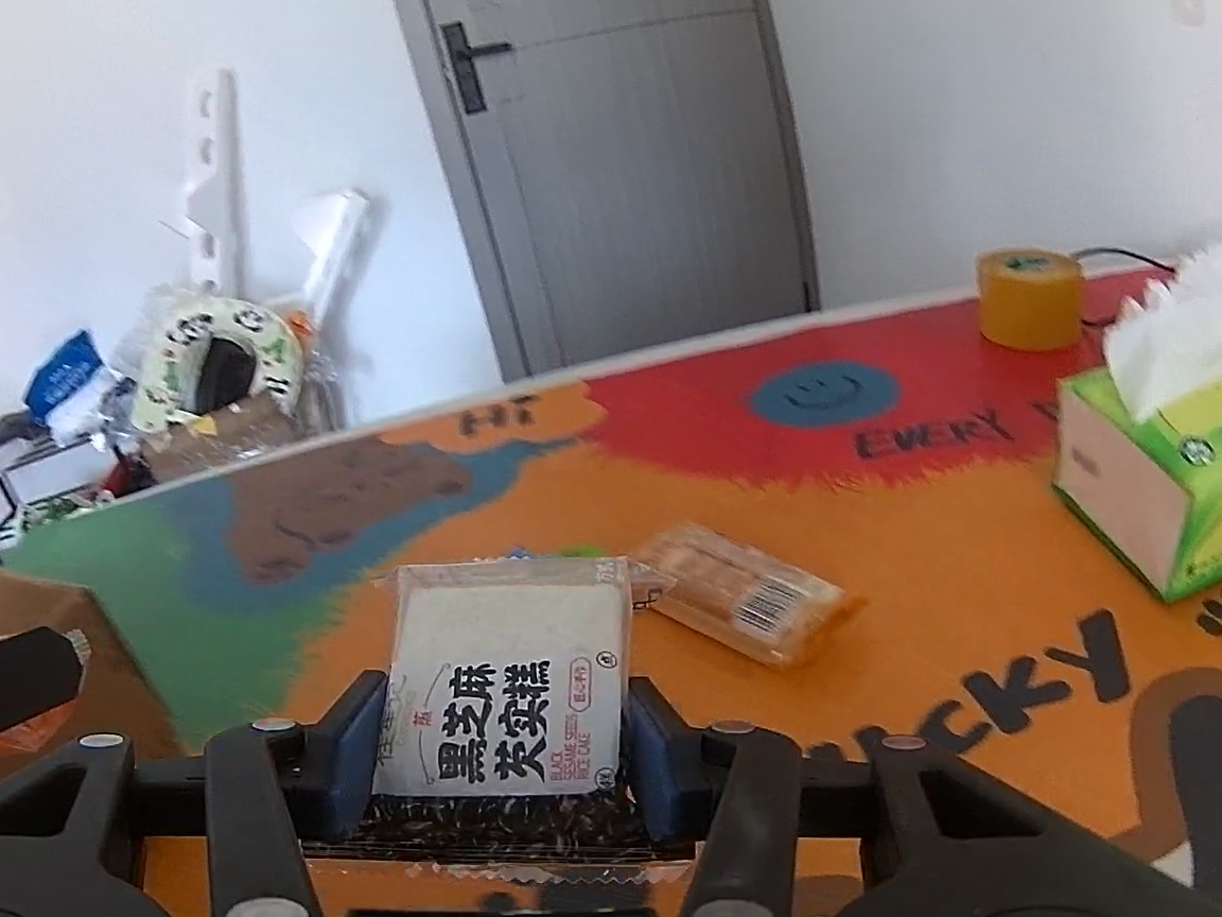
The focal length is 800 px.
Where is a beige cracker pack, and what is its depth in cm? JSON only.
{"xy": [746, 602], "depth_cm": 27.9}
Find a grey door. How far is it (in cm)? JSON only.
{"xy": [616, 99], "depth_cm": 168.7}
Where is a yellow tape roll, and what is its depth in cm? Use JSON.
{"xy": [1025, 294], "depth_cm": 41.8}
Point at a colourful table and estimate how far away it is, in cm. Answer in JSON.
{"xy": [956, 544], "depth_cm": 30.3}
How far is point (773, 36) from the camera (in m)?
1.583
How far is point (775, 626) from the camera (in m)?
0.266
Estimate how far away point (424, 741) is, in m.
0.125
